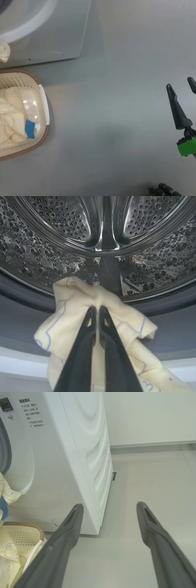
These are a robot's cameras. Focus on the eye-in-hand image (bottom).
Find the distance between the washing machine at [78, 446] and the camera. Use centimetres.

32.0 centimetres

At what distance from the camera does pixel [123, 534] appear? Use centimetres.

51.4 centimetres

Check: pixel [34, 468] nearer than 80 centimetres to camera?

yes

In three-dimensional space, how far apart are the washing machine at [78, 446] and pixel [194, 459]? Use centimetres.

77.3 centimetres

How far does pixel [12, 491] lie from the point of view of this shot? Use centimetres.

40.2 centimetres

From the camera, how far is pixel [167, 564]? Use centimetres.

6.2 centimetres

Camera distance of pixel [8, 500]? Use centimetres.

39.2 centimetres

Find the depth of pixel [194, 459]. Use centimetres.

76.3 centimetres

